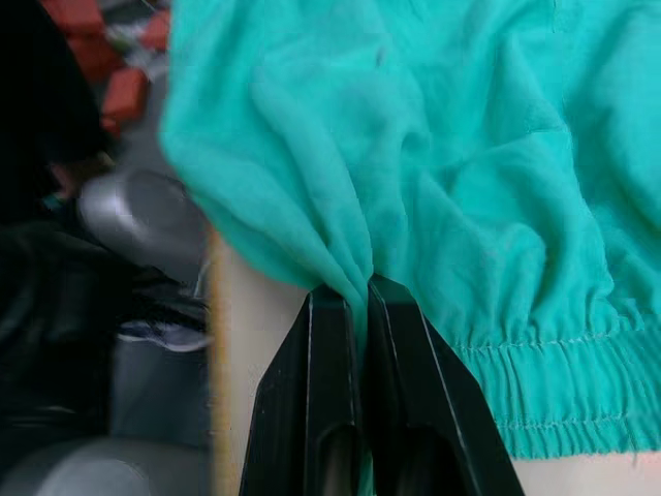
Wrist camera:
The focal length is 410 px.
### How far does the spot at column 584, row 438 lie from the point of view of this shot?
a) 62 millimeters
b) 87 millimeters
b) 87 millimeters

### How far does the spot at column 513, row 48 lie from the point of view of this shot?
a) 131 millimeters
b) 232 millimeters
a) 131 millimeters

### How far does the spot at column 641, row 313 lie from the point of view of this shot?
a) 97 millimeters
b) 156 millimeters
a) 97 millimeters

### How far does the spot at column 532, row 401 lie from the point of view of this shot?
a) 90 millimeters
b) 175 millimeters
a) 90 millimeters

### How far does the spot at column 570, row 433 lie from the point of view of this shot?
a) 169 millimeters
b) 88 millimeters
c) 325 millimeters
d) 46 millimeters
b) 88 millimeters

